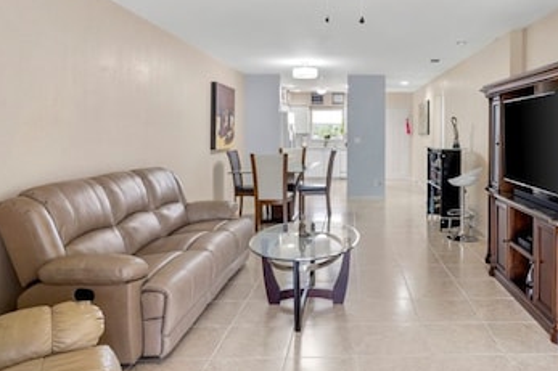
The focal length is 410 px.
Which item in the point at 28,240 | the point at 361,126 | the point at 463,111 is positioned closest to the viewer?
the point at 28,240

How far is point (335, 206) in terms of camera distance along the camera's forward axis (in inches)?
308

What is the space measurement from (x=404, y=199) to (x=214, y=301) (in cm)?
548

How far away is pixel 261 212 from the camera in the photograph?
6.07m

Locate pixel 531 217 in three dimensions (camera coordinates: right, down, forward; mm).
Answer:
(2055, 270, 3056)

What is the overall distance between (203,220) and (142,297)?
1822 millimetres

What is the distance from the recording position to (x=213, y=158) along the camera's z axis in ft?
22.3

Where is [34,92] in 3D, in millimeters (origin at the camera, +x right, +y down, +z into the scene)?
(-1541, -638, 3065)

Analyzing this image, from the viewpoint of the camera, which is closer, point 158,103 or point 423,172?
point 158,103

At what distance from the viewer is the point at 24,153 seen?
303cm

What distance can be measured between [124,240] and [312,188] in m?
3.63

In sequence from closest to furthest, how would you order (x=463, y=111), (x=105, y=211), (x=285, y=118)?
(x=105, y=211) < (x=463, y=111) < (x=285, y=118)

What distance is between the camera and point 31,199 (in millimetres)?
2849

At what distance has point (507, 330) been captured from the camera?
280cm

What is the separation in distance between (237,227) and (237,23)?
2.09 m

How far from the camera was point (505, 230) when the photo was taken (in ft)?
11.4

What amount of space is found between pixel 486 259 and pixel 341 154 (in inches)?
300

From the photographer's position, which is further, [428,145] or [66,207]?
[428,145]

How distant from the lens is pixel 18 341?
2.06 meters

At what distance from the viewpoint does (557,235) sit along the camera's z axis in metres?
2.47

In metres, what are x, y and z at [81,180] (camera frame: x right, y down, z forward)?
(-1.36, -0.06, 3.36)

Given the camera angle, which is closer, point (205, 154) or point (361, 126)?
point (205, 154)

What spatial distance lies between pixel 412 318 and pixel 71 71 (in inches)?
125
